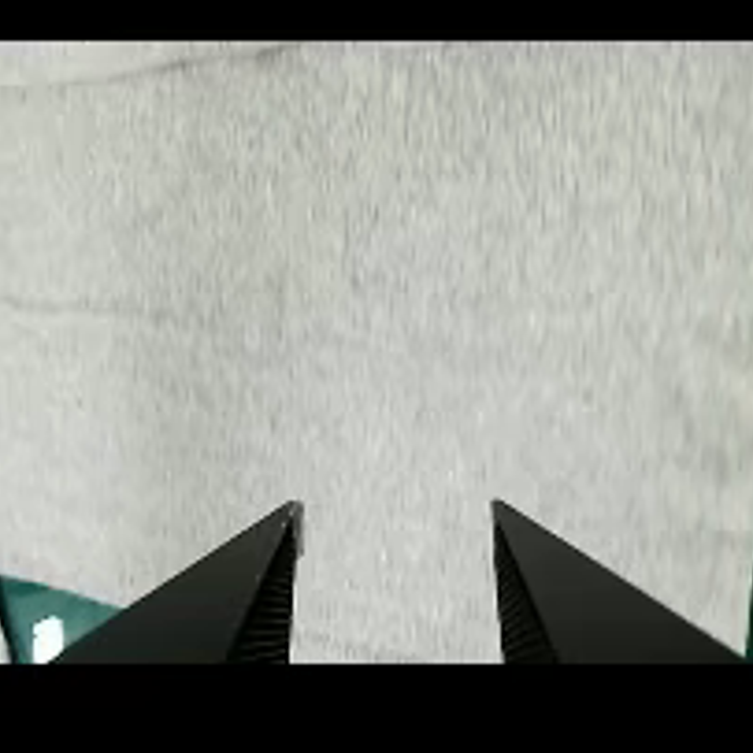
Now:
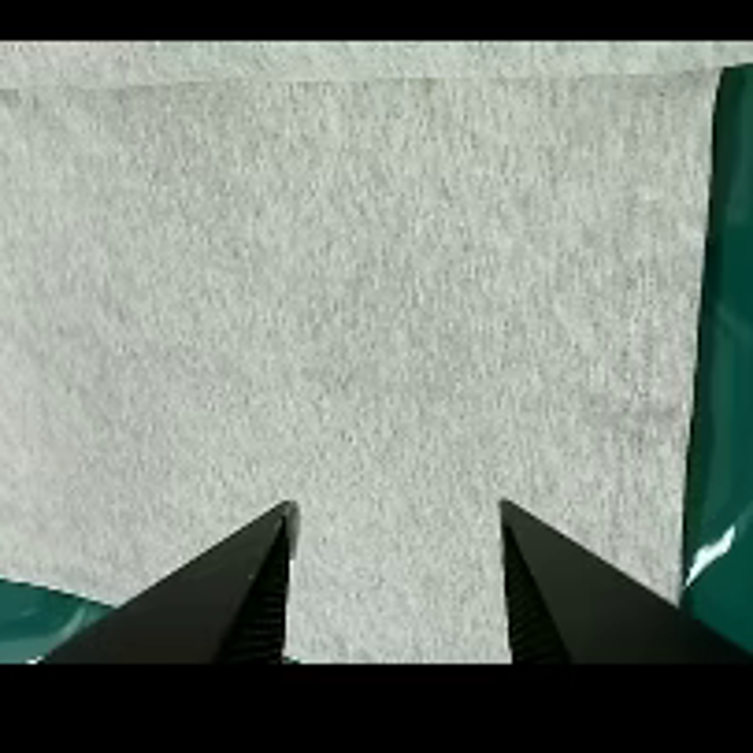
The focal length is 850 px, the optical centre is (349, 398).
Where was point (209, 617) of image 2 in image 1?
on the gripper
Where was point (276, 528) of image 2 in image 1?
on the gripper
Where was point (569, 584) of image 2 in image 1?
on the gripper
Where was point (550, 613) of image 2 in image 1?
on the gripper
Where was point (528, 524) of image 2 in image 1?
on the gripper
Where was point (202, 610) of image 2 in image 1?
on the gripper
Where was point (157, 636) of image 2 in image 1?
on the gripper
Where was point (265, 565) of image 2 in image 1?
on the gripper
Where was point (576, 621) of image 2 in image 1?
on the gripper
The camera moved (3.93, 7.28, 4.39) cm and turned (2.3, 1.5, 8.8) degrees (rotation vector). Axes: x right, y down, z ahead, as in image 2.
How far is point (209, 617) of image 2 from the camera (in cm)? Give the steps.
Same point in image 1: it moves with the camera, so can't triangulate
Estimated depth ≈ 11.5 cm
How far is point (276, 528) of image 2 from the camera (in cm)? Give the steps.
Same point in image 1: it moves with the camera, so can't triangulate
Estimated depth ≈ 15.1 cm
